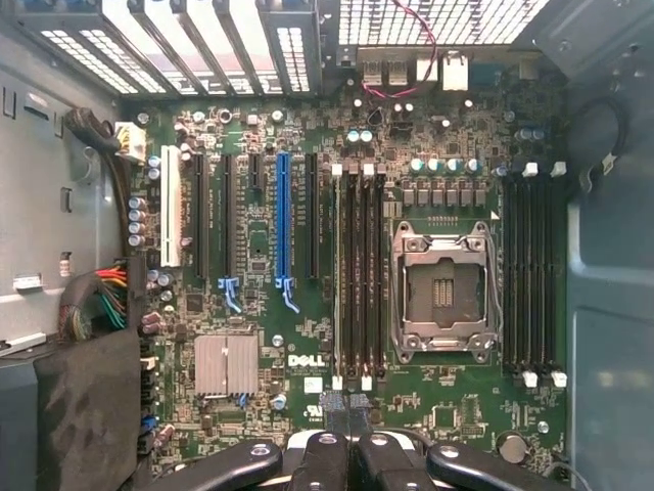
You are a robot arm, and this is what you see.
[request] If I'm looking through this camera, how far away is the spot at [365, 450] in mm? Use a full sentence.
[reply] Seen from the camera, the spot at [365, 450] lies at a depth of 94mm.
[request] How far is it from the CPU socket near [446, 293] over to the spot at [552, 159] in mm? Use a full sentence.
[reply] The spot at [552, 159] lies at a distance from the CPU socket near [446, 293] of about 127mm.
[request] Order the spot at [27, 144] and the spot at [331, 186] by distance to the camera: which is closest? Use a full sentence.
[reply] Between the spot at [331, 186] and the spot at [27, 144], the nearer to the camera turns out to be the spot at [27, 144].
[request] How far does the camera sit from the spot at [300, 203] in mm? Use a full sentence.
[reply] The spot at [300, 203] sits 298mm from the camera.
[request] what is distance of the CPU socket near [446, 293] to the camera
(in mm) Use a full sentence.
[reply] The z-distance from the camera to the CPU socket near [446, 293] is 294mm.
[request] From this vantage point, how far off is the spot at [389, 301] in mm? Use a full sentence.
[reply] Measured from the camera, the spot at [389, 301] is 295mm away.
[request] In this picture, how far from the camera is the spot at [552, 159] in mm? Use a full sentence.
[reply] The depth at the spot at [552, 159] is 295mm.
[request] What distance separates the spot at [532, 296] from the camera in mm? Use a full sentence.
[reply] The spot at [532, 296] sits 292mm from the camera.
